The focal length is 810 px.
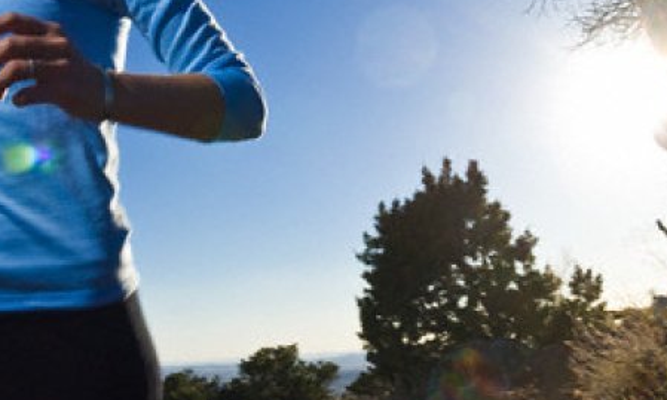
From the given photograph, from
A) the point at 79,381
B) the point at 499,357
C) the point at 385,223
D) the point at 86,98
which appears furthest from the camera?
the point at 385,223

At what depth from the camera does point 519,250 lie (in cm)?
1811

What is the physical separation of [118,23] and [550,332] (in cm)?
1571

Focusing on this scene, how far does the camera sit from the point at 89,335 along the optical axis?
137 cm

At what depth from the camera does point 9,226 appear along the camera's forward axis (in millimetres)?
1398

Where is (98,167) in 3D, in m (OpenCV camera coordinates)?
(-0.42, -0.06, 1.44)

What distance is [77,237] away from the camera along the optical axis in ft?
4.59

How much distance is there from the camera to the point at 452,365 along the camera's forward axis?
50.5 feet

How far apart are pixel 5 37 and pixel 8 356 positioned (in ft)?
1.90

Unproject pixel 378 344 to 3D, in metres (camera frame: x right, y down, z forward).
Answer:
(0.93, 2.97, 17.26)

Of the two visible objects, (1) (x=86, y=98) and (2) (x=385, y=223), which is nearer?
(1) (x=86, y=98)

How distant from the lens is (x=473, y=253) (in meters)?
18.2

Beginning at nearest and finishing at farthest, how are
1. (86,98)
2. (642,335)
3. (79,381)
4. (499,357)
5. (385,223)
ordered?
(86,98) < (79,381) < (642,335) < (499,357) < (385,223)

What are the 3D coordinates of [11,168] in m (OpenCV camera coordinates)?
(-0.56, -0.06, 1.42)

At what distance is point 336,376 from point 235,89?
2710 centimetres

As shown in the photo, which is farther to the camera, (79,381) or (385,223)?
(385,223)

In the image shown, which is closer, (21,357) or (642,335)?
(21,357)

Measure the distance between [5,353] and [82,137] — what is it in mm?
375

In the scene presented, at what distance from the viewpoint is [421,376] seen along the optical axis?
16.2 meters

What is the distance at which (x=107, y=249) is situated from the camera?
143 centimetres

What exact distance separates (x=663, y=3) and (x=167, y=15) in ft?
6.90

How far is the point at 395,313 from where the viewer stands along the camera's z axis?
17.4 metres

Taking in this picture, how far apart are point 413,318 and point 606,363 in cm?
923
